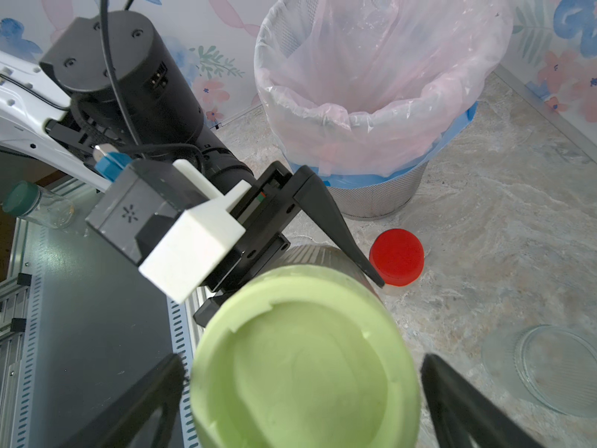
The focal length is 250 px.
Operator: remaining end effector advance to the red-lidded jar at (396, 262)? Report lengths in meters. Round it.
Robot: I'd say 0.21 meters.
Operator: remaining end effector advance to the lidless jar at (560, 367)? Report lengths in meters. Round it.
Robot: I'd say 0.11 meters.
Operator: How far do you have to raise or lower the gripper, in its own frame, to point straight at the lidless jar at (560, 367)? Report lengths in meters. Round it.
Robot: The gripper should go 0.15 meters down.
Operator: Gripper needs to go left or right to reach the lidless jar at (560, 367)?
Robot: right
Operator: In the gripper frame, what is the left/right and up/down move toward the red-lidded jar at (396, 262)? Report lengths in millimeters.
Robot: Go 118 millimeters right and 103 millimeters down.
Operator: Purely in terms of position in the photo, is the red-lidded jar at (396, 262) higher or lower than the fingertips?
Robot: In the photo, the red-lidded jar at (396, 262) appears higher than the fingertips.
